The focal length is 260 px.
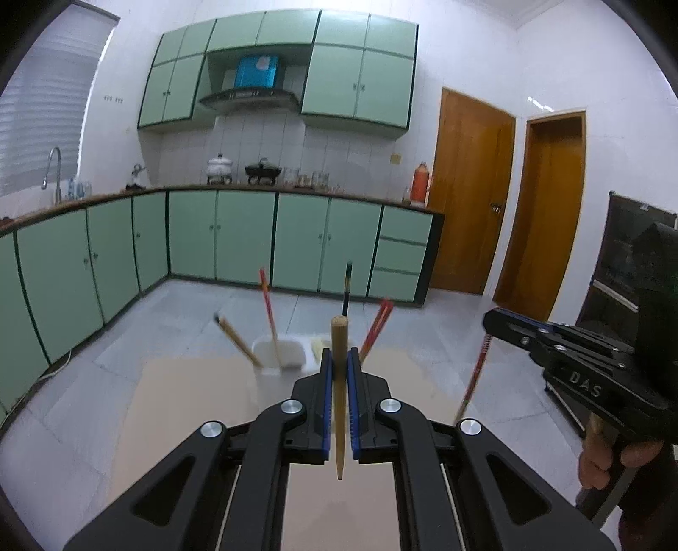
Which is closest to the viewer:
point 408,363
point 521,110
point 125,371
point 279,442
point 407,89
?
point 279,442

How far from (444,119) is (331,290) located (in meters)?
1.89

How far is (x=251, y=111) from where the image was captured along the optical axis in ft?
6.17

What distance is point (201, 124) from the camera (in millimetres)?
1761

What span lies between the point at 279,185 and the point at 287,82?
1.10 m

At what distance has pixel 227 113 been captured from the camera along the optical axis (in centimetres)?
185.9

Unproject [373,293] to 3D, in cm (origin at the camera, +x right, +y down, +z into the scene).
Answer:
(26.0, 3.7, 197.8)

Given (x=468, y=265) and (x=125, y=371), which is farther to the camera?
(x=468, y=265)

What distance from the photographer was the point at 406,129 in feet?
5.25

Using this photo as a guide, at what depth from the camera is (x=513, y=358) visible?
1486 millimetres

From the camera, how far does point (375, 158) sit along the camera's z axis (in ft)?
6.83

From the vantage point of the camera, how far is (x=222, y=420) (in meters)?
0.34

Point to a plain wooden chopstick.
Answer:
[339, 407]

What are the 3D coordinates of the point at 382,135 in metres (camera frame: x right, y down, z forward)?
(0.367, -1.305, 1.927)

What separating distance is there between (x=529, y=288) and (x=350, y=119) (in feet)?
7.21

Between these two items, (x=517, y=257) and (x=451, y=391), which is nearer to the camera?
(x=451, y=391)

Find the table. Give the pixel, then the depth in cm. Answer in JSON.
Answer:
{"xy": [191, 407], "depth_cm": 34.0}

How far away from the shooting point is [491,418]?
3.246 feet

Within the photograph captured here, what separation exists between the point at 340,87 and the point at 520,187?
6.406 ft
